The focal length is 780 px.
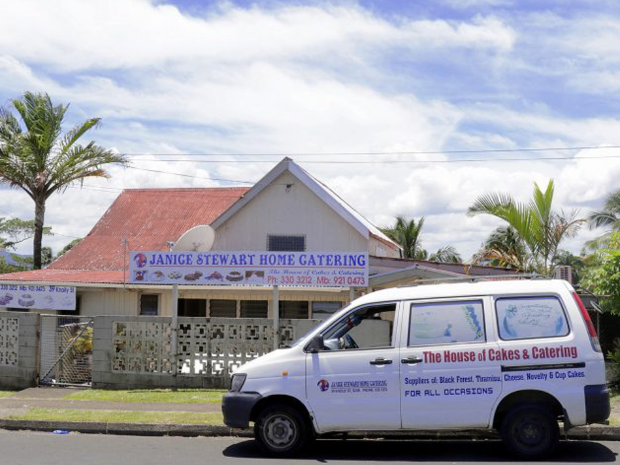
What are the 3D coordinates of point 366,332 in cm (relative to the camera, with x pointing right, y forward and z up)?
(67, 914, -118)

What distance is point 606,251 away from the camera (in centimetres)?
1314

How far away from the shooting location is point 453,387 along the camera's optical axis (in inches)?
339

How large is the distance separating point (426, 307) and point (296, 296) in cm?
1248

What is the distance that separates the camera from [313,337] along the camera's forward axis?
9.04 meters

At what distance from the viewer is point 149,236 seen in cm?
2575

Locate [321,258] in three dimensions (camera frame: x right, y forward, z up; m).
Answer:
(0.21, 14.65, -0.50)

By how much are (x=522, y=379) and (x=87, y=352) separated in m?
9.91

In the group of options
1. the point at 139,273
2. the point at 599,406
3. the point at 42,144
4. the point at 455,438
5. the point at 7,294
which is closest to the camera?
the point at 599,406

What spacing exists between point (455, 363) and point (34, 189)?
67.1 feet

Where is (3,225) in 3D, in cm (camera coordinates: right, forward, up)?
(-1714, 4374, 38)

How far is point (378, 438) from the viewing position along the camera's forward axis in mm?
10129

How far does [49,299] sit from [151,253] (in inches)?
167

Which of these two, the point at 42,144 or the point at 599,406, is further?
the point at 42,144

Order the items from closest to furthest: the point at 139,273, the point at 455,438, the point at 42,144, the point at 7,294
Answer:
the point at 455,438 < the point at 139,273 < the point at 7,294 < the point at 42,144

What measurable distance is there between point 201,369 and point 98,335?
2.14 m

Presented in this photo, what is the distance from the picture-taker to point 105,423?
11.2 m

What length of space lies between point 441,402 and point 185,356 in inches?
290

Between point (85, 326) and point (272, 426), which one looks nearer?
point (272, 426)

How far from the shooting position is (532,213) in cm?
1642

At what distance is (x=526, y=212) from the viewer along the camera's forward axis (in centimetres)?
1647

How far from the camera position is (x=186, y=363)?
14.9 m
